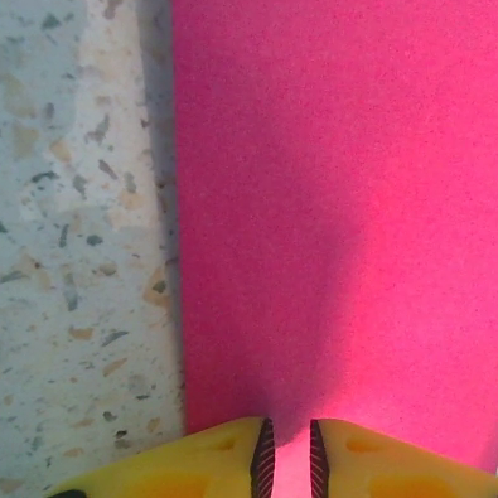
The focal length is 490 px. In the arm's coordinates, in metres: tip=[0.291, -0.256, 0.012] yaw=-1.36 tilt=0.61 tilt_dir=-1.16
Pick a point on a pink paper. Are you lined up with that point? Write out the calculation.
Pink paper: pixel (372, 106)
Where the gripper would land if lowered straight down: (280, 430)
Error right in the image ≈ 0.019 m
Error up in the image ≈ 0.060 m
Image right, in the arm's axes = (cos(yaw), sin(yaw)) = (cos(-1.36), sin(-1.36)) = (0.209, -0.978)
Image up, in the arm's axes = (-sin(yaw), cos(yaw)) = (0.978, 0.209)
Move = error right · image right + error up · image up = 0.019 · (0.209, -0.978) + 0.060 · (0.978, 0.209) = (0.063, -0.006) m
Target = tip + move = (0.291, -0.256) + (0.063, -0.006) = (0.354, -0.262) m
Distance to move = √(0.063² + (-0.006)²) = 0.063 m
Lined up (within 0.02 m)? 0.063 ≥ 0.02, so no
